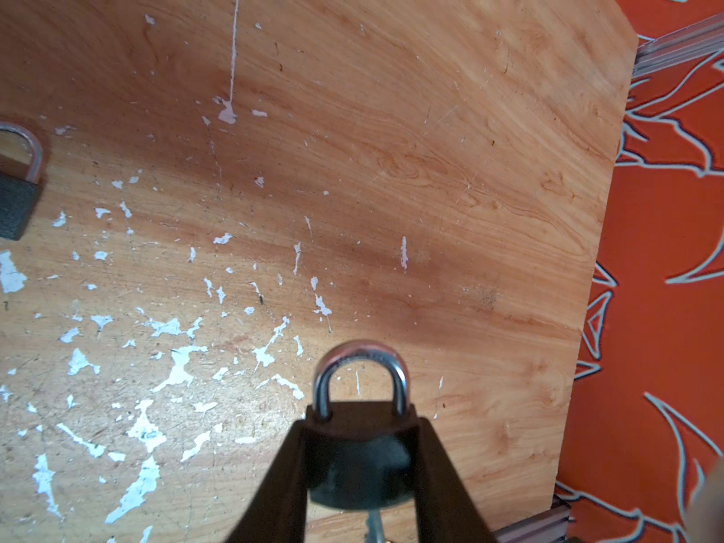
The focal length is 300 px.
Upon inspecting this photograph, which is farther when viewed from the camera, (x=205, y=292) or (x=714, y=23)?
(x=714, y=23)

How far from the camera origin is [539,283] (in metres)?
0.406

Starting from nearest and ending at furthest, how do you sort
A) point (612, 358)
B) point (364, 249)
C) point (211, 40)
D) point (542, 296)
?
1. point (211, 40)
2. point (364, 249)
3. point (542, 296)
4. point (612, 358)

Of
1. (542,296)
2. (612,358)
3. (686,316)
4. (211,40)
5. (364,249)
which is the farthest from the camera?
(612,358)

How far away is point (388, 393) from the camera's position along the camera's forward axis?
292mm

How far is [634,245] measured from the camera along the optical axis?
513mm

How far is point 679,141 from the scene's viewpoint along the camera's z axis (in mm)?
484

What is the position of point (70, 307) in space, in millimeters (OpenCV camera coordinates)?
(-162, 19, 168)

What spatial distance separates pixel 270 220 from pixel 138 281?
88mm

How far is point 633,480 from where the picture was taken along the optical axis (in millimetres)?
471

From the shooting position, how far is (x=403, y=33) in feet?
0.844

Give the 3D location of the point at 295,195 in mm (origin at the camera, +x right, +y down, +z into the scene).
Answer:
(-50, -54, 226)

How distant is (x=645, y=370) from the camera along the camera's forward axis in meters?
0.479

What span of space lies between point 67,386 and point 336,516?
0.228m

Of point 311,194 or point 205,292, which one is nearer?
point 205,292

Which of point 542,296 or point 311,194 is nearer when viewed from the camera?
point 311,194

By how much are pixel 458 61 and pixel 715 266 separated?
46.4 cm

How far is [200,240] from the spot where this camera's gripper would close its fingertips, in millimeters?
159

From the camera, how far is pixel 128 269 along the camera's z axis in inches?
7.04

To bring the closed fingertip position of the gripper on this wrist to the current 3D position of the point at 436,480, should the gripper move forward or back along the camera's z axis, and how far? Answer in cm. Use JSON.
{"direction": "back", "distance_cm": 2.5}

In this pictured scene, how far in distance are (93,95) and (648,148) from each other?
2.402 ft

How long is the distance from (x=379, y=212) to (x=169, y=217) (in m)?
0.157

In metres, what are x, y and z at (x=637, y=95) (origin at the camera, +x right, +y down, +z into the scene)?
(0.492, -0.295, 0.541)

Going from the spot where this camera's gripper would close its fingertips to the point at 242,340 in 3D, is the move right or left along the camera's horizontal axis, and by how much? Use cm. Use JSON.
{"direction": "left", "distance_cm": 8.3}

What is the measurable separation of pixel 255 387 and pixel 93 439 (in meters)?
0.093

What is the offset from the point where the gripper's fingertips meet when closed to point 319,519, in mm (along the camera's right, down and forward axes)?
(-34, 150, 172)

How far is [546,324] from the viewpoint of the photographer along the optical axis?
0.426m
